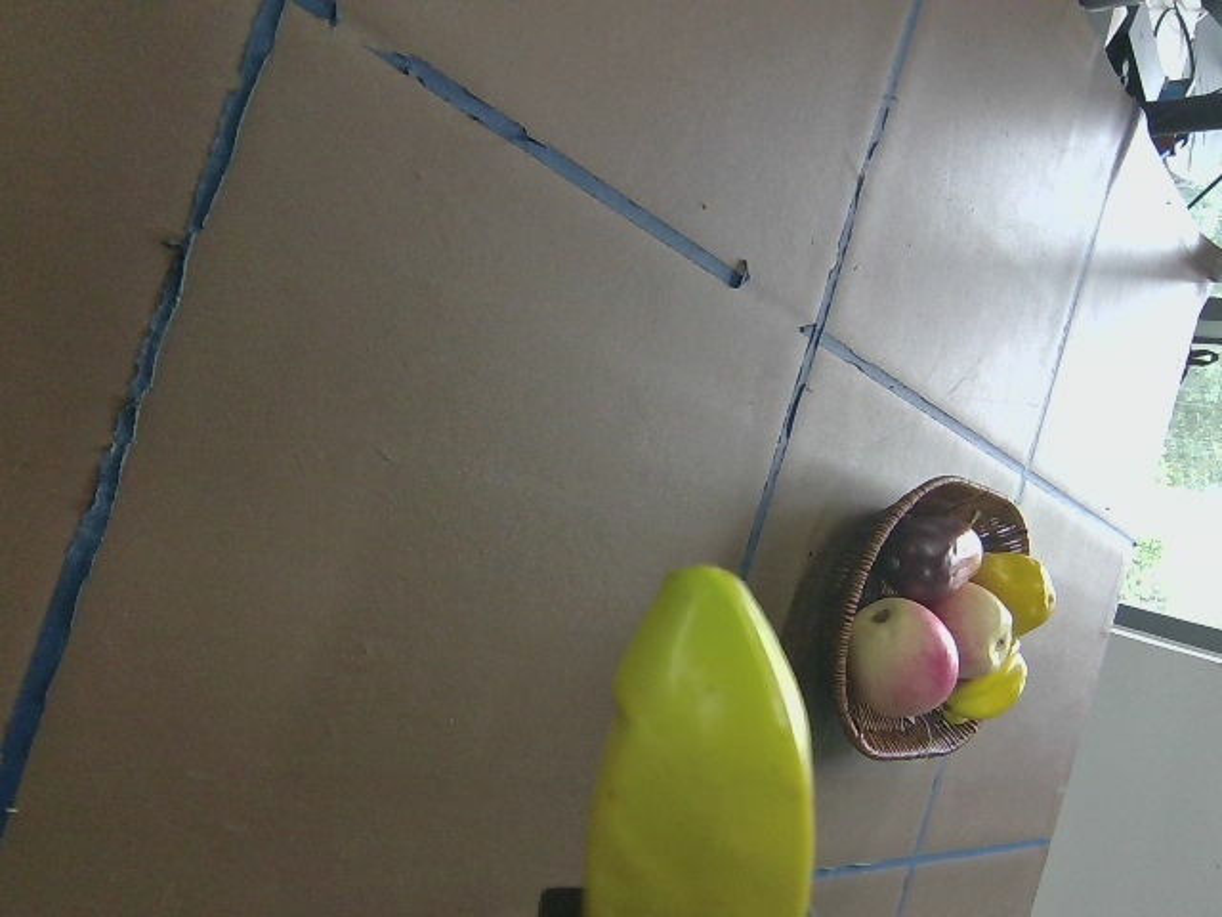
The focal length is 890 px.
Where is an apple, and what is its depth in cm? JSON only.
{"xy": [902, 650], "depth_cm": 61.7}
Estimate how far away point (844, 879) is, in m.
0.768
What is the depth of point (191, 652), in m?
0.362
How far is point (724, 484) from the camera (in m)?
0.573
